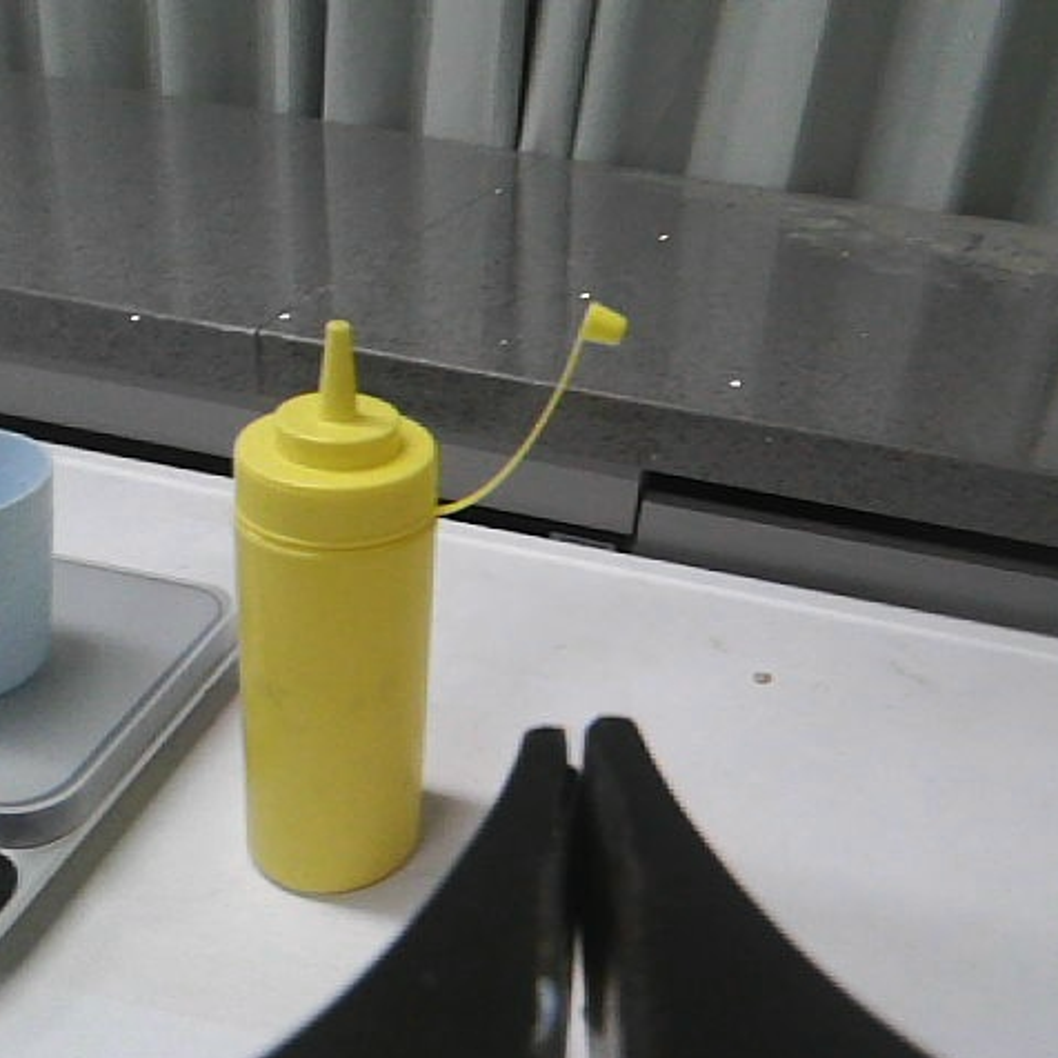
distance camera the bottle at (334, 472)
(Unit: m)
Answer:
0.322 m.
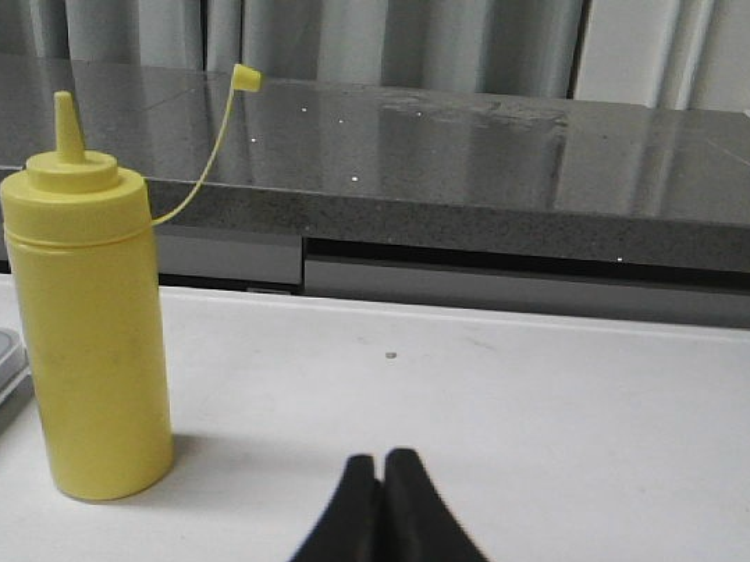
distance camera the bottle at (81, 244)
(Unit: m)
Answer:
0.295 m.
